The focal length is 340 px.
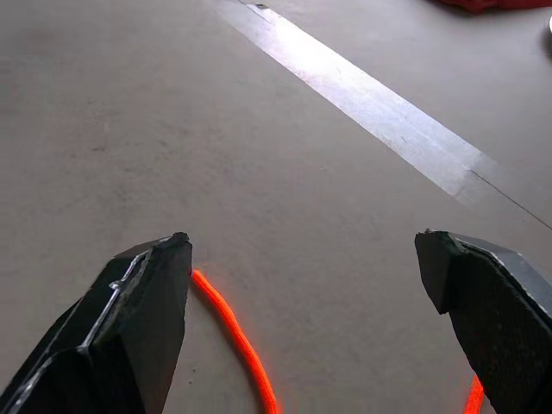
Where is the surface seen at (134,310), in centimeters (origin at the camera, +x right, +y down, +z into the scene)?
(-2.6, 1.9, 6.2)

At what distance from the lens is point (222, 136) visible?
0.803 feet

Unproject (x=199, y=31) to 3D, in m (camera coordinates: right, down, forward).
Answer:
(-0.077, -0.176, 0.338)

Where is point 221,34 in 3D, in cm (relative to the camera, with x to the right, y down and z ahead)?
(-5.5, -17.1, 33.4)

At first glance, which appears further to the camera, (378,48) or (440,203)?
(378,48)

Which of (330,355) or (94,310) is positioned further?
(330,355)

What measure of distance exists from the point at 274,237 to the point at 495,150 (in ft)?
0.56

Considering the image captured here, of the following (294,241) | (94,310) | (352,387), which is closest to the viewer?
(94,310)

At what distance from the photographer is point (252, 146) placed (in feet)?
0.78

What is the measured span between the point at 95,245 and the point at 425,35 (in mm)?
343

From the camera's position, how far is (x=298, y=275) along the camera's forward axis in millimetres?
180

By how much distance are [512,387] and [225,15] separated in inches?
15.23

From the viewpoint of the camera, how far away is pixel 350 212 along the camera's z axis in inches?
7.99

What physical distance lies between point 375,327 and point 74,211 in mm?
185

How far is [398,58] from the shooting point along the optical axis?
304 mm

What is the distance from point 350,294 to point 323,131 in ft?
0.41

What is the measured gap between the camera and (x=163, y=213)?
205 mm

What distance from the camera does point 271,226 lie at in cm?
19.9

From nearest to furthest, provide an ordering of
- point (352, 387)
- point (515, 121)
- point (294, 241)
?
point (352, 387) → point (294, 241) → point (515, 121)

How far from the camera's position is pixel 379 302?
0.556 ft

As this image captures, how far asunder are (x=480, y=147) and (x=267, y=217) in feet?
0.53

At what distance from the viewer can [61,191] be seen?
21.4cm

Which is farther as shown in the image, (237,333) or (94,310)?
(237,333)
